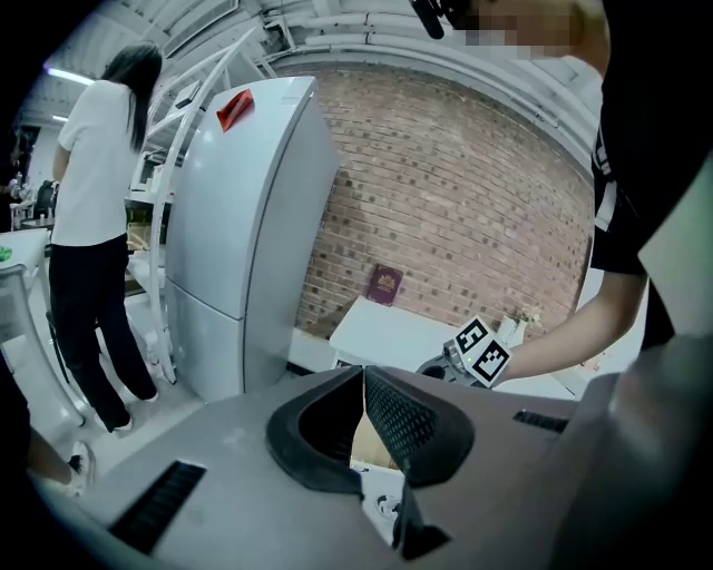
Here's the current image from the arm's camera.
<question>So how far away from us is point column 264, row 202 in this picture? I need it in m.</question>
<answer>About 0.432 metres</answer>
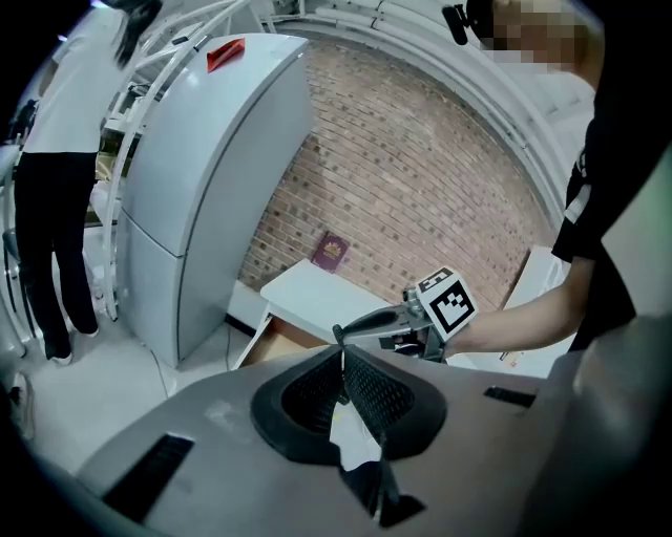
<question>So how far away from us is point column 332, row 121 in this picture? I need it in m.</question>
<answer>About 0.785 metres</answer>
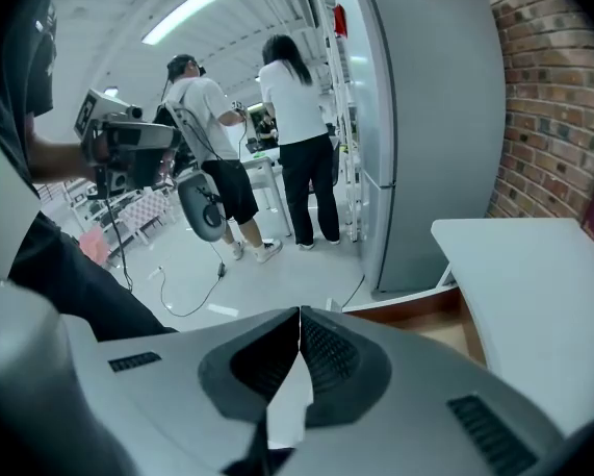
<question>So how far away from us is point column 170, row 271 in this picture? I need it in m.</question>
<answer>About 1.473 metres</answer>
